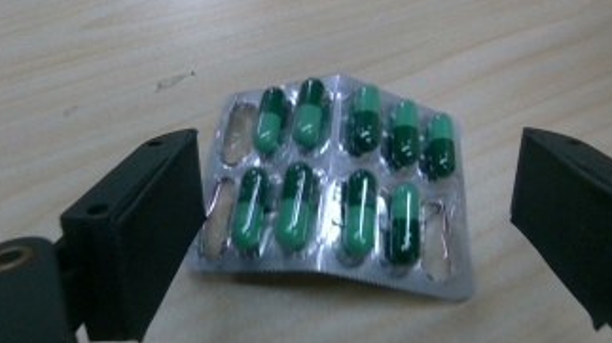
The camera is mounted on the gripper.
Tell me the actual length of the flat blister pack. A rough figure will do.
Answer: 8cm.
